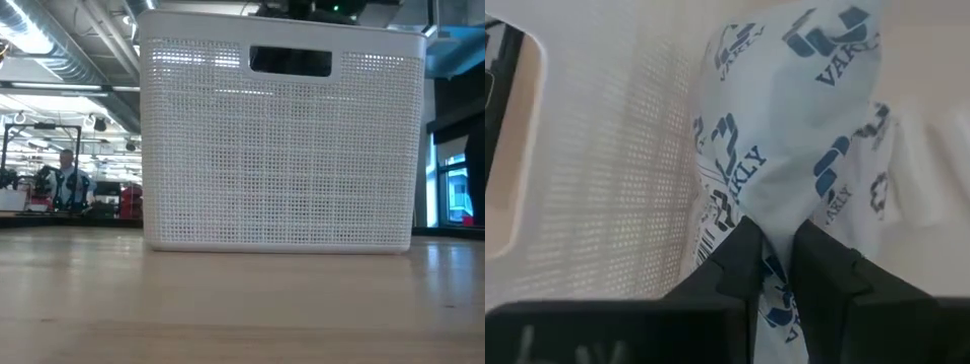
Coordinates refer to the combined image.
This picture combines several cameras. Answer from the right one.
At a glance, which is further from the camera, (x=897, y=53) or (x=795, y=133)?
(x=897, y=53)

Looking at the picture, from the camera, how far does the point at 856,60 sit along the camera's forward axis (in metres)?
0.103

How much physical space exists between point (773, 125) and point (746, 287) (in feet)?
0.188

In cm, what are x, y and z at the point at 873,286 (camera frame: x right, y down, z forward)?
(2.8, 2.0, 6.2)

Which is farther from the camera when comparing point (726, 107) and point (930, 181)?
point (930, 181)

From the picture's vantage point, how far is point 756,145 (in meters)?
0.108

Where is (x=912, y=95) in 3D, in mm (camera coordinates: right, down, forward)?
(125, -59, 217)

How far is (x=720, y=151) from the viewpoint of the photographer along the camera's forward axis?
0.123 meters

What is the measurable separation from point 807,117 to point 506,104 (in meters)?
0.407

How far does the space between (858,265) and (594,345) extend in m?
0.055

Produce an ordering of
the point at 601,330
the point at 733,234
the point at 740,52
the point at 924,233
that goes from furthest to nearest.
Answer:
the point at 924,233
the point at 740,52
the point at 733,234
the point at 601,330

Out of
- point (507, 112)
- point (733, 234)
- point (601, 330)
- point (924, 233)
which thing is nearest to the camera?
point (601, 330)

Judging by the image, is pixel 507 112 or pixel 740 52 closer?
pixel 740 52

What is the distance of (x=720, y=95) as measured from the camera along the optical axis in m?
0.126

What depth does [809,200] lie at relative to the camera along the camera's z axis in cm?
10.6

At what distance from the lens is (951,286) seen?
0.665ft

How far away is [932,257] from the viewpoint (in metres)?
0.208

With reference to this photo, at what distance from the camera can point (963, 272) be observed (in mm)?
201

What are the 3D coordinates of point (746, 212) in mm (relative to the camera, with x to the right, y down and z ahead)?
(7, 10, 110)

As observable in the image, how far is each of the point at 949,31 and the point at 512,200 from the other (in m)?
0.425

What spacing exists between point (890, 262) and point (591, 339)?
22.4 centimetres

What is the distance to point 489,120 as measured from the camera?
0.387 meters

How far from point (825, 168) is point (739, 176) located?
0.029 m
